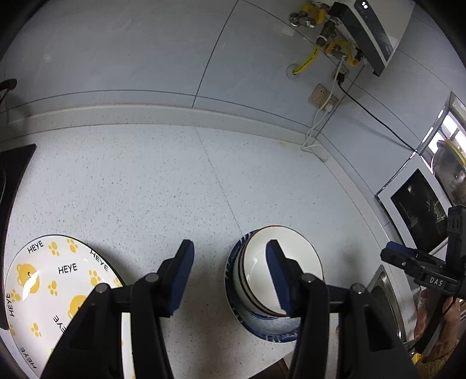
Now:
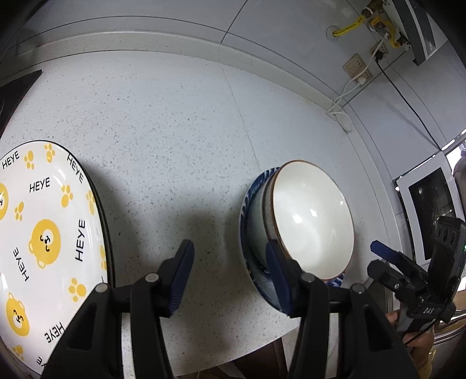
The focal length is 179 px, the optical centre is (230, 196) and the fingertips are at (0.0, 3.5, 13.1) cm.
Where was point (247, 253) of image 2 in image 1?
[235, 303]
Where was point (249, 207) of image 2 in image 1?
[231, 269]
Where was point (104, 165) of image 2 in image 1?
[115, 247]
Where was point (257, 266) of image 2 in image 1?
[247, 310]
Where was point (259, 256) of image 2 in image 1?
[245, 304]
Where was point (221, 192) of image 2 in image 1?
[210, 257]
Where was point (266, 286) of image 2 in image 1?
[257, 323]
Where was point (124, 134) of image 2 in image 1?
[124, 217]
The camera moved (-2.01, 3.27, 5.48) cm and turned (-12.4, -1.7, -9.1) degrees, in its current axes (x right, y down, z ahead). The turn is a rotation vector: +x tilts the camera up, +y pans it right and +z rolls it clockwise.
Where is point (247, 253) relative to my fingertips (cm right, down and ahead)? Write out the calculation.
Match in image 1: (235, 303)
Lens distortion: too large to triangulate
Depth by eye ≈ 13.7 cm
Right of the camera ≈ 1.3 cm
Down from the camera ≈ 4.6 cm
Offset = (right, down, depth) - fingertips = (1.3, 4.6, 13.7) - (0.0, 3.5, 13.1) = (1.3, 1.1, 0.6) cm
Would the fingertips close on that exact spot? maybe
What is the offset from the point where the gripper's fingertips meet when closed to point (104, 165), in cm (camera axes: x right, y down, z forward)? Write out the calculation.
Match in image 1: (115, 247)
Lens distortion: too large to triangulate
Depth by eye ≈ 15.6 cm
Right of the camera ≈ -13.6 cm
Down from the camera ≈ -3.3 cm
Offset = (right, down, depth) - fingertips = (-13.6, -3.3, 15.6) - (0.0, 3.5, 13.1) = (-13.6, -6.8, 2.5) cm
Would the fingertips close on that exact spot? no
